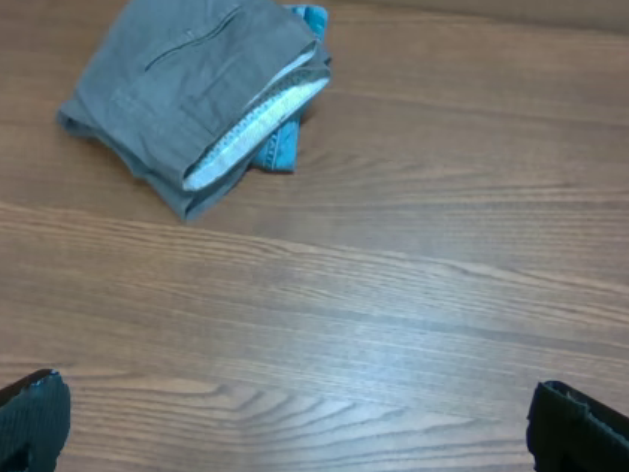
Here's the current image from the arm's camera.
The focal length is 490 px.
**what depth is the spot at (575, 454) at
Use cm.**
8.2

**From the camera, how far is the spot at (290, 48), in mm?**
486

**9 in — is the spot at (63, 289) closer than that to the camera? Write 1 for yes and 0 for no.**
0

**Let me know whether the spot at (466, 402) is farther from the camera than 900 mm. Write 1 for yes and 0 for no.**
0

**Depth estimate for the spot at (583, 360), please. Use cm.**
51.4

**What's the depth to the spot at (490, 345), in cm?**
51.5

